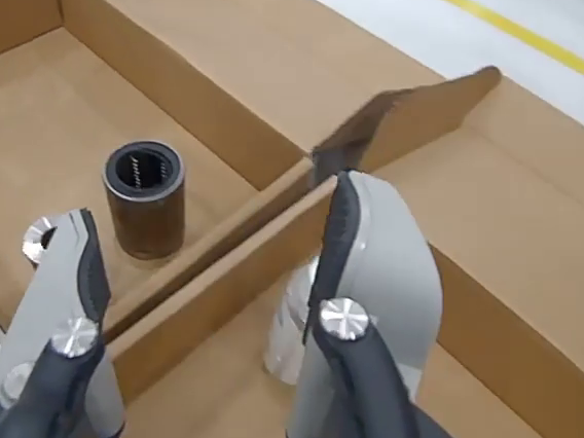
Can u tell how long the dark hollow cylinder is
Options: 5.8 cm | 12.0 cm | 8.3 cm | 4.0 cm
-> 8.3 cm
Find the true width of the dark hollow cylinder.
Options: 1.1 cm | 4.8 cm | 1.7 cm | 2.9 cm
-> 4.8 cm
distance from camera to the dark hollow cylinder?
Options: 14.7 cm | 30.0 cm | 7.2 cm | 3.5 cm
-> 30.0 cm
